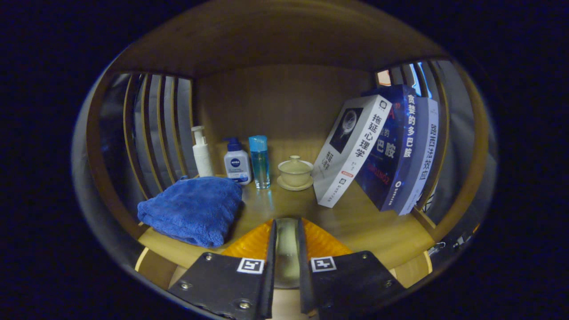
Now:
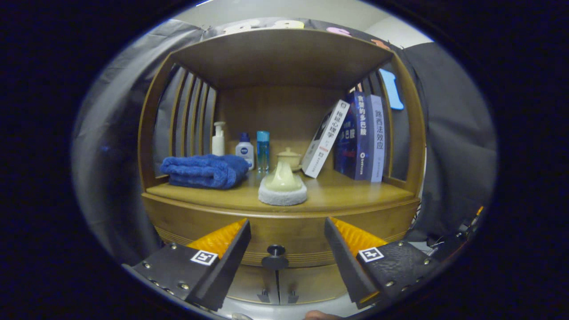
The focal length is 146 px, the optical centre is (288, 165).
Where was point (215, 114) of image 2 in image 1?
[194, 110]
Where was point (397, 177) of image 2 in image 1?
[430, 217]
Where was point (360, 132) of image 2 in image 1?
[403, 153]
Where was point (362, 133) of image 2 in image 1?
[406, 155]
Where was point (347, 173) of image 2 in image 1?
[371, 195]
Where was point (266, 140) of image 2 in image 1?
[262, 149]
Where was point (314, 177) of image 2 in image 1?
[329, 206]
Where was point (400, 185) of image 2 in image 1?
[428, 228]
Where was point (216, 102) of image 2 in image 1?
[193, 94]
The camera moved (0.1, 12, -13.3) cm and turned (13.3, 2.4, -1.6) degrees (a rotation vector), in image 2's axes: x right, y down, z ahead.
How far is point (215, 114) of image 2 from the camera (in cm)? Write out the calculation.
Same point in image 1: (194, 110)
Lens distortion: too large to triangulate
Estimated depth ≈ 49.1 cm
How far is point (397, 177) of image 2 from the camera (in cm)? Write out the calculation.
Same point in image 1: (430, 217)
Lens distortion: too large to triangulate
Estimated depth ≈ 26.7 cm
